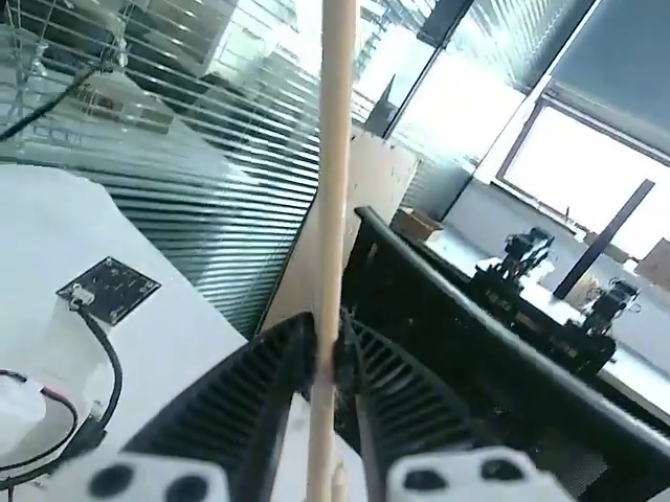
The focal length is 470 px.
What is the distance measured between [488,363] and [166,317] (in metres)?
0.374

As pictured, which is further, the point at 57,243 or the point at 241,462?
the point at 57,243

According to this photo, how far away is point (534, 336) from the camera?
3.517ft

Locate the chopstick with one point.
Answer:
(337, 157)

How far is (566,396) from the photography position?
477mm

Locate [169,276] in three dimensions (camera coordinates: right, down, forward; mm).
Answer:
(-235, 34, 633)

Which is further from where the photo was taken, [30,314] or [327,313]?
[30,314]

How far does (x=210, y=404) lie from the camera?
95 mm

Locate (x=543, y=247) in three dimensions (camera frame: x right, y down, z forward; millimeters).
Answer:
(436, -9, 1037)

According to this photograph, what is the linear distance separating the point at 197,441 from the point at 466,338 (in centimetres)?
48.9

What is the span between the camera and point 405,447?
0.280 ft

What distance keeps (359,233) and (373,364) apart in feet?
1.684

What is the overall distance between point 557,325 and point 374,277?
1.945 feet

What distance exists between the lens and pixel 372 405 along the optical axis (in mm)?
97

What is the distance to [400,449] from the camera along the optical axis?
85mm

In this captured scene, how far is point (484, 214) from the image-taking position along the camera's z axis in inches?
68.52

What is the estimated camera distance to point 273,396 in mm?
101

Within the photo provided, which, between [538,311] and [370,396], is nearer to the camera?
[370,396]
